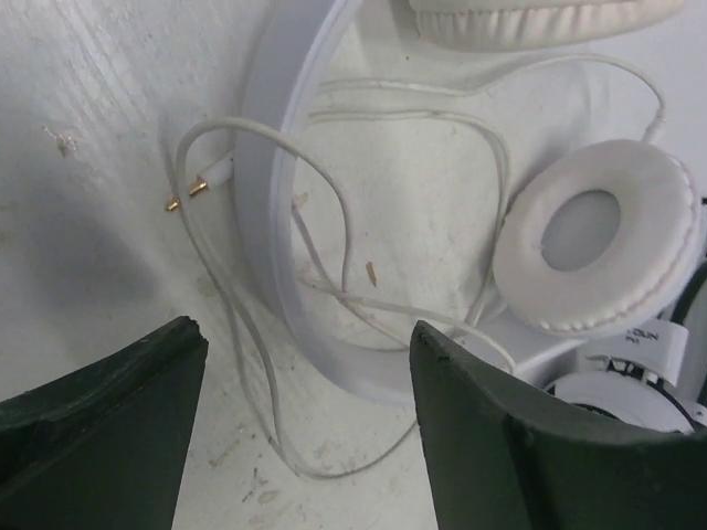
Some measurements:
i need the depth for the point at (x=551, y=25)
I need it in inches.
~5.0 inches
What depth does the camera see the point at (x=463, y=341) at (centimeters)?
~24.7 centimeters
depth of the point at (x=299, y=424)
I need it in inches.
~8.3 inches
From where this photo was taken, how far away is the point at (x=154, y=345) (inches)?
~4.3 inches
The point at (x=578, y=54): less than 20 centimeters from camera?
no
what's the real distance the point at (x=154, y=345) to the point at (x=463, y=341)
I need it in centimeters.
~17.3 centimeters
